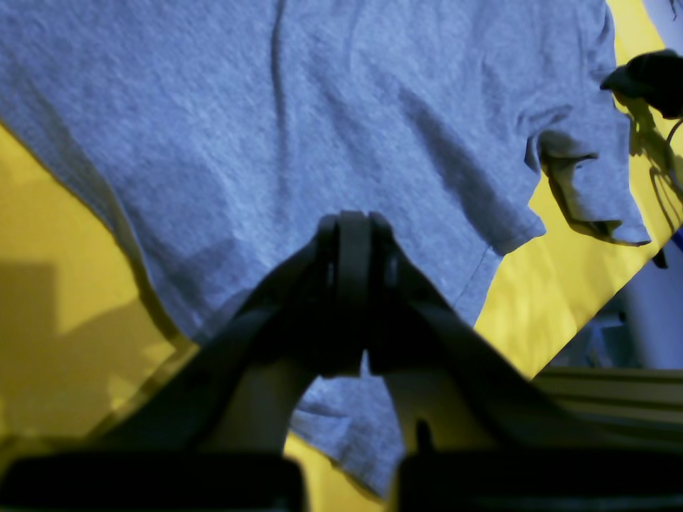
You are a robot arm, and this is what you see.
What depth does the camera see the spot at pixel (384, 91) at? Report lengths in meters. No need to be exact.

Roughly 0.24 meters from the viewpoint.

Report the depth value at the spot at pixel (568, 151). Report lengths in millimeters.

I'd estimate 315 millimeters.

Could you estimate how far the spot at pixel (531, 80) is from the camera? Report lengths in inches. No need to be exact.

That's 13 inches.

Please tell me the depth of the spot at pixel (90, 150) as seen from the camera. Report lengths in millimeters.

About 146 millimeters from the camera.

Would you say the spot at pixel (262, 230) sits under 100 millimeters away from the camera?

no

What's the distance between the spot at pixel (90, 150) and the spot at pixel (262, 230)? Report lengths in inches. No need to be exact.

Estimated: 3 inches.

